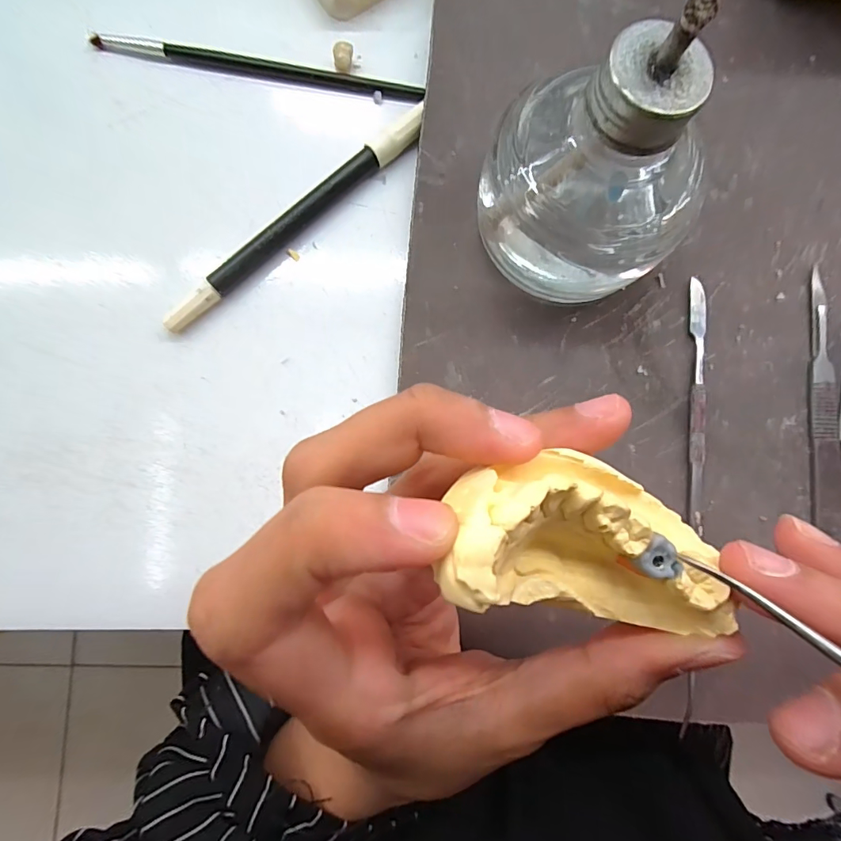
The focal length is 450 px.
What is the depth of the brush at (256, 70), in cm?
19.0
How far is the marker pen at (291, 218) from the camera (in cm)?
18.1
